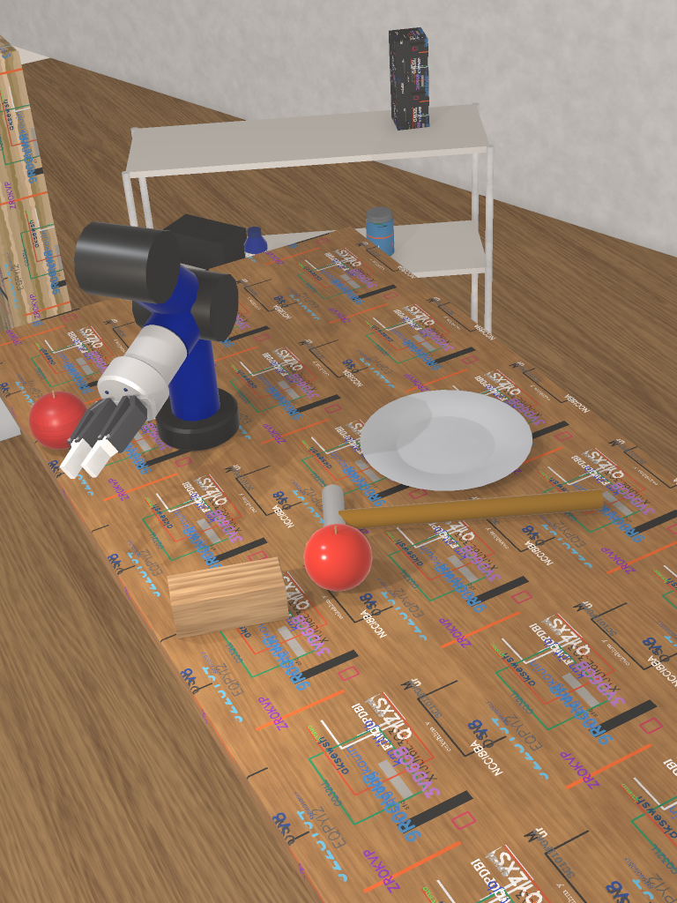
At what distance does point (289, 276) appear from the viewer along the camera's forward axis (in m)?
2.124

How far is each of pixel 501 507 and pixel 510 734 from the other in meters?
0.339

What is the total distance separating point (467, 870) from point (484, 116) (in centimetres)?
342.0

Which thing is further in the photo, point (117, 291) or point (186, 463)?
point (186, 463)

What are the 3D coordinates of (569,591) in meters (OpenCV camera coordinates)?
(0.262, 0.159, 1.490)

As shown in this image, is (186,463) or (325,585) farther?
(186,463)

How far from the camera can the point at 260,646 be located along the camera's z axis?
4.746 ft

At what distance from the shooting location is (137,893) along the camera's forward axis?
2.290 metres

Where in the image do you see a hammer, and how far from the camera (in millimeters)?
(456, 509), 1585 millimeters

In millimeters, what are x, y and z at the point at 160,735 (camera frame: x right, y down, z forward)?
(-350, 558, 2580)

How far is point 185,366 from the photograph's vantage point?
5.560ft

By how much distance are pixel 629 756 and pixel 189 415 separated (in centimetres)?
74.6

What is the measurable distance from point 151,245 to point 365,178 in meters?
3.213

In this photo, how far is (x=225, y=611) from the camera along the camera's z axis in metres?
1.454

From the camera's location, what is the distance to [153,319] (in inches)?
62.92

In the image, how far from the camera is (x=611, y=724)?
132.9 cm

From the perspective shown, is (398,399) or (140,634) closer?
(398,399)

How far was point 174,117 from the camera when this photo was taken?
5146 millimetres
